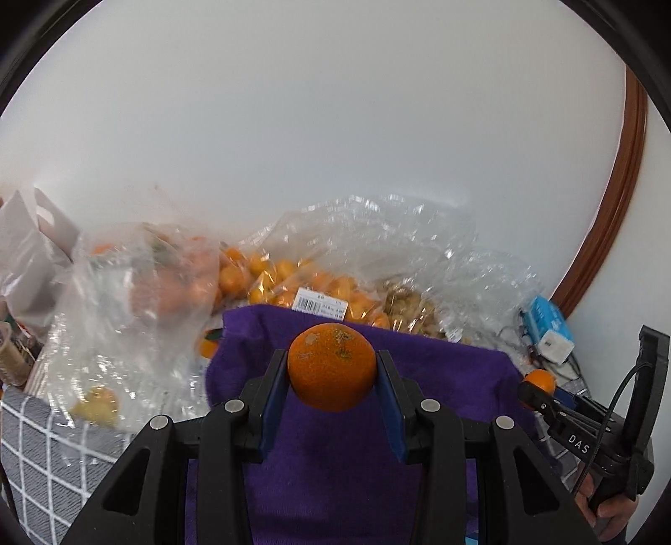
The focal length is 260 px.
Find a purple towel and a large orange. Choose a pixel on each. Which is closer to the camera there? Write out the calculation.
Purple towel: at (331, 483), depth: about 15.8 cm
Large orange: at (331, 369), depth: about 9.8 cm
Comparison: 9.8 < 15.8
Closer: large orange
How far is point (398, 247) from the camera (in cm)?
32.6
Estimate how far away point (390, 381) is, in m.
0.092
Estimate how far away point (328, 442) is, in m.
0.187
